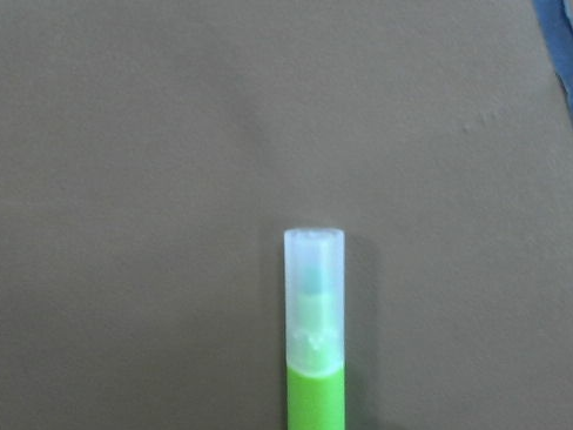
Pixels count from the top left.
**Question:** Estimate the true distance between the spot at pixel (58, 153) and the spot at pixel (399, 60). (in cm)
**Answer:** Around 9.5 centimeters

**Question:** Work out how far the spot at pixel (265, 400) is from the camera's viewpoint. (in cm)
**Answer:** Around 16.0 centimeters

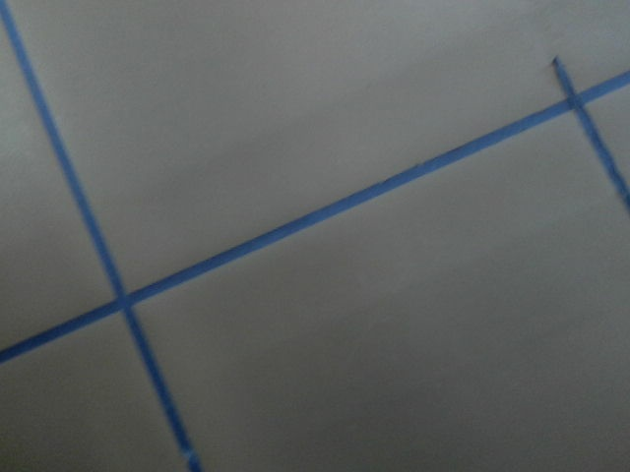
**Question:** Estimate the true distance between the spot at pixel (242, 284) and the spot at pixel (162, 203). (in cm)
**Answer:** Around 9.6 centimeters

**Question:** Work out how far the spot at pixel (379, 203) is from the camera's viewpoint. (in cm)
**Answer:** Around 37.2 centimeters

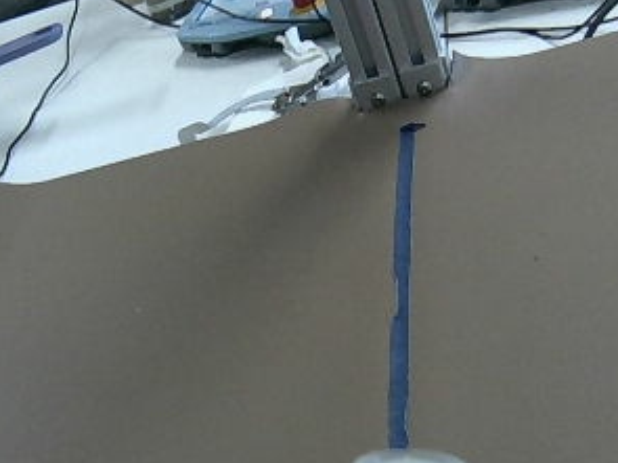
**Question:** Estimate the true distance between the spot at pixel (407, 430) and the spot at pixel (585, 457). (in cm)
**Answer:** Around 8.5 centimeters

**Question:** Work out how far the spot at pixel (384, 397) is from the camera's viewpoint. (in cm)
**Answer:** Around 47.1 centimeters

